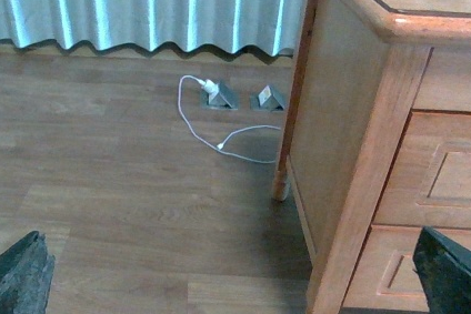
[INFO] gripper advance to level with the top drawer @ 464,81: 31.6 cm.
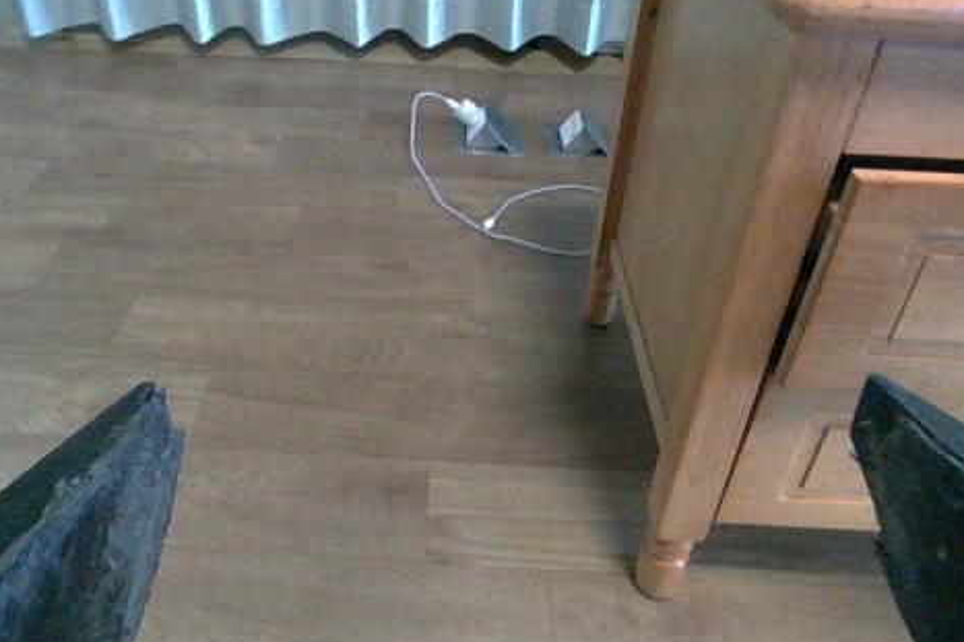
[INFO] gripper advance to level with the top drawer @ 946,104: 31.4 cm.
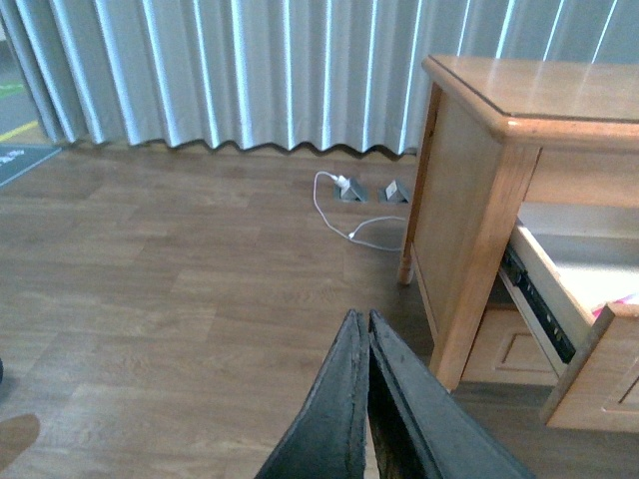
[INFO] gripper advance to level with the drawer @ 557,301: 21.8 cm.
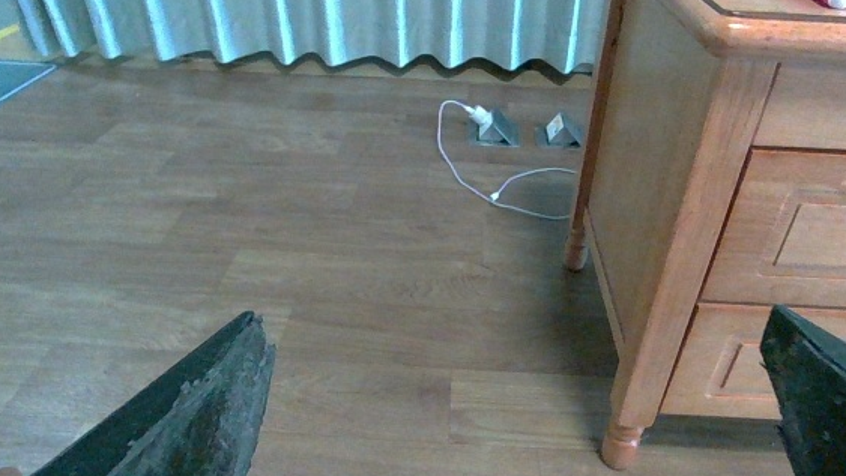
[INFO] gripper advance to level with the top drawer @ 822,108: 31.6 cm.
